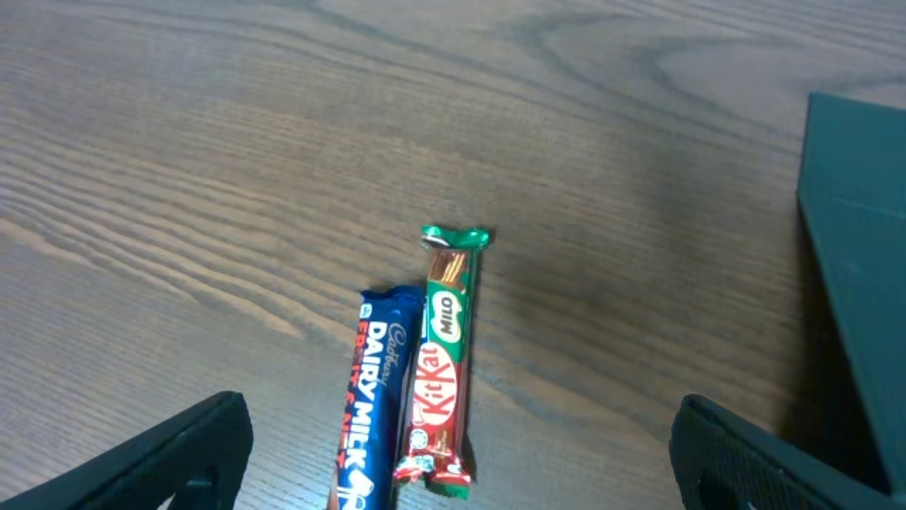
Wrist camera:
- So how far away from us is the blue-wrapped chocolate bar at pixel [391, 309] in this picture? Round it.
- approx. 10 in
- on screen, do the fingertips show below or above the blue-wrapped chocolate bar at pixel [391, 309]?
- below
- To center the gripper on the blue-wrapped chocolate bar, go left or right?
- left
